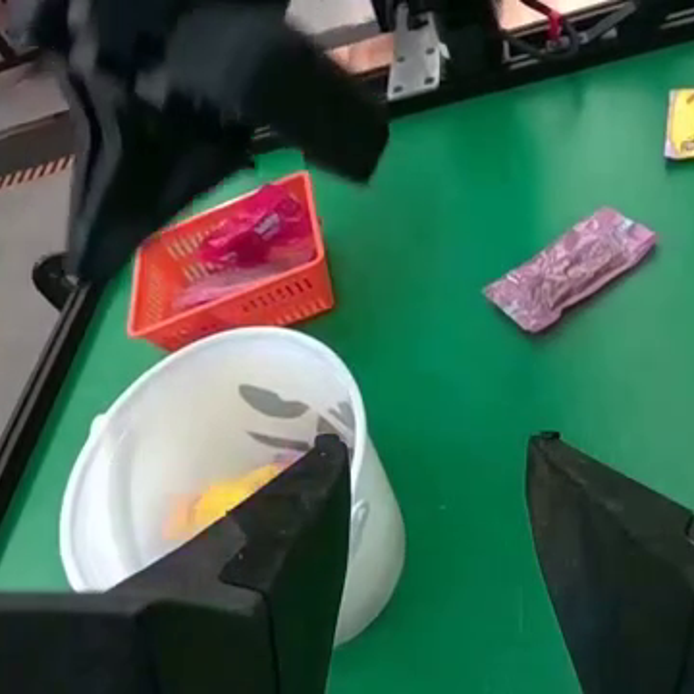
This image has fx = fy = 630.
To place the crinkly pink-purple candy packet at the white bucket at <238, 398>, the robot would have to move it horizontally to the left in the image.
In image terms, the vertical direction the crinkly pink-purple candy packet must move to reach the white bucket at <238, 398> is down.
